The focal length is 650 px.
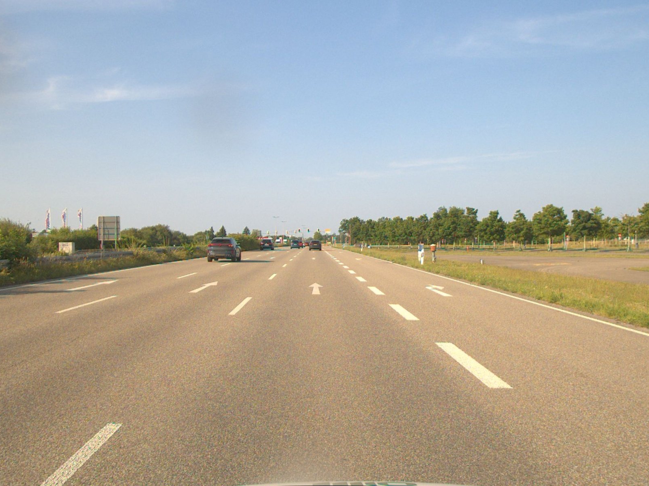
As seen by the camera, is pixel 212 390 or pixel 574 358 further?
pixel 574 358

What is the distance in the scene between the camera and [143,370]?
7.61 metres

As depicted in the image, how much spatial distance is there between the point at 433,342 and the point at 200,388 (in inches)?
171

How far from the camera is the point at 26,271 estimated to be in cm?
2226

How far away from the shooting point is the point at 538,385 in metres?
6.93

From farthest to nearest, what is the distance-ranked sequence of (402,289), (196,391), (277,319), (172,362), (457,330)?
(402,289), (277,319), (457,330), (172,362), (196,391)

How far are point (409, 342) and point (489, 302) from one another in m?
7.22

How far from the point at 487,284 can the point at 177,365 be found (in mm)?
16769

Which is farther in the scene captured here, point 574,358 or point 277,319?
point 277,319

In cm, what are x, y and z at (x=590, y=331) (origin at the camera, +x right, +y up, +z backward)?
(464, -147, -1139)

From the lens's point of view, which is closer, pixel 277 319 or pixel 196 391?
pixel 196 391

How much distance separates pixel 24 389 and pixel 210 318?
5984mm

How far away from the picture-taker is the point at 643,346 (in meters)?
9.81

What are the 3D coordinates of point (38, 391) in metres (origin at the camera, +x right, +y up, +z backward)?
(-2.84, -1.40, -6.53)

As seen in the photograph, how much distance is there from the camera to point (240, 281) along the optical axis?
2369 cm

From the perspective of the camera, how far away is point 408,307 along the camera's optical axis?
15.0m

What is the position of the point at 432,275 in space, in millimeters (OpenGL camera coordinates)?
(4787, -1365, -28948)

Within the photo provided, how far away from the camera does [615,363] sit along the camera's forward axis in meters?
8.19

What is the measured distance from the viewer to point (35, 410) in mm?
5807

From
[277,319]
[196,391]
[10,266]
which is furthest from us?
[10,266]

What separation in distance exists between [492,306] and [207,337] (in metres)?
7.79

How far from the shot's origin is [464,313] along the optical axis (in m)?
14.0

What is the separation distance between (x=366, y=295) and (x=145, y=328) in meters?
8.22
